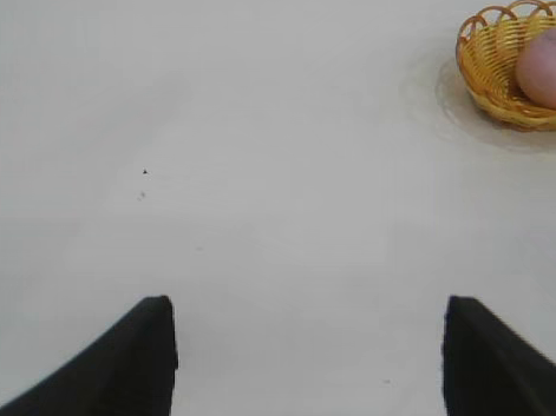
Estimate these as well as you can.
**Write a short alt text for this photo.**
A pale tabletop with a yellow wicker basket holding a round pinkish item at the top right, and two dark gripper fingers at the bottom.

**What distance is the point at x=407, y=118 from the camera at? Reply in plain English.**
Around 40.0 cm.

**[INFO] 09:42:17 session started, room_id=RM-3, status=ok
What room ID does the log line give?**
The log line gives the room ID as RM-3.

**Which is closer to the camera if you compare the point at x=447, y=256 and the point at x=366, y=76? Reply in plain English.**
Pretty sure it's the point at x=447, y=256.

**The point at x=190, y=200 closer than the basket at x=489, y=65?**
Yes.

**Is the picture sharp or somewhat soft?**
It is somewhat soft, with little fine detail.

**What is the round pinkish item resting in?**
It is resting in a yellow woven basket.

